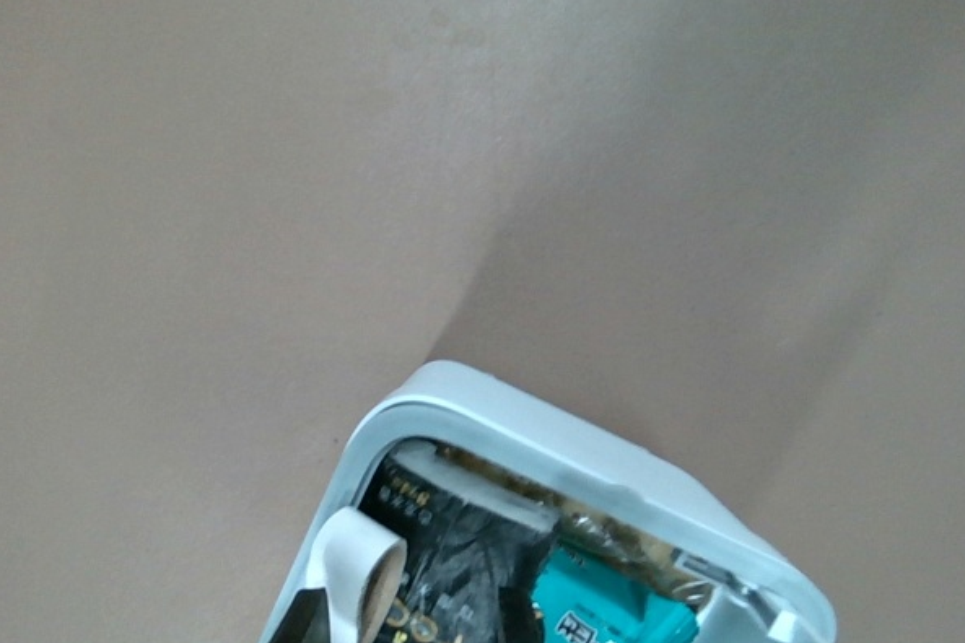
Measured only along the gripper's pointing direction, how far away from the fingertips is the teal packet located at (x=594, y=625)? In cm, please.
0.9 cm ahead.

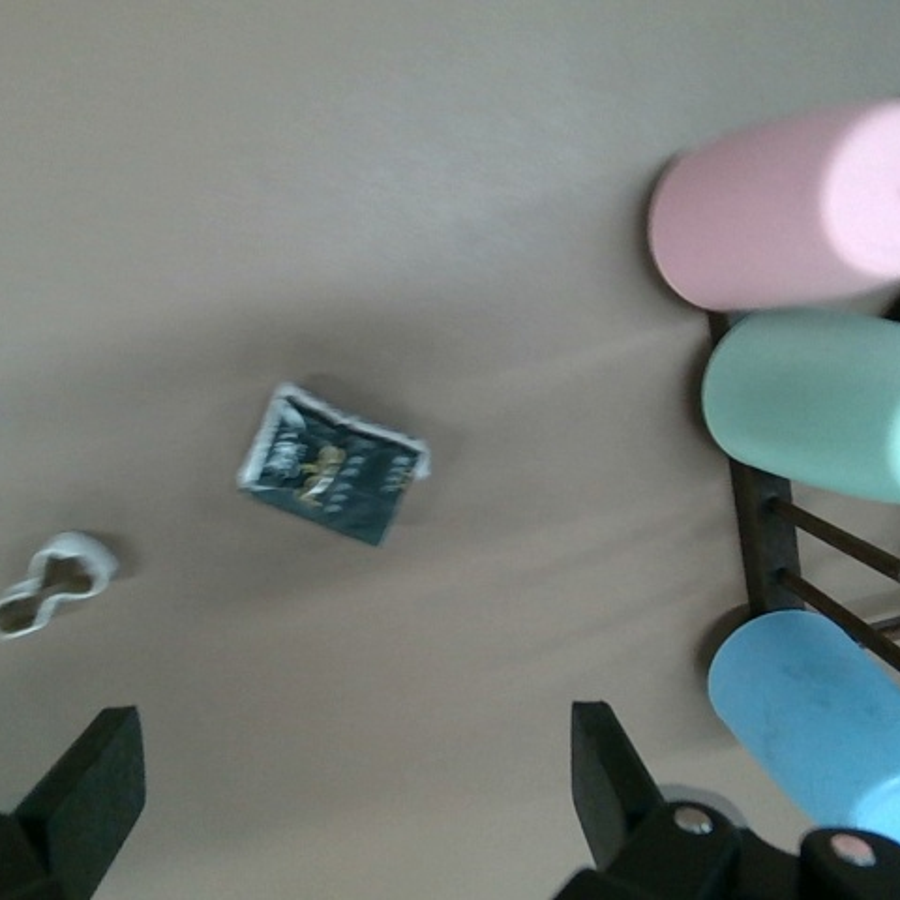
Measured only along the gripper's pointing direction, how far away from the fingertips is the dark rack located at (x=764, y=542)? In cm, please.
20.0 cm ahead.

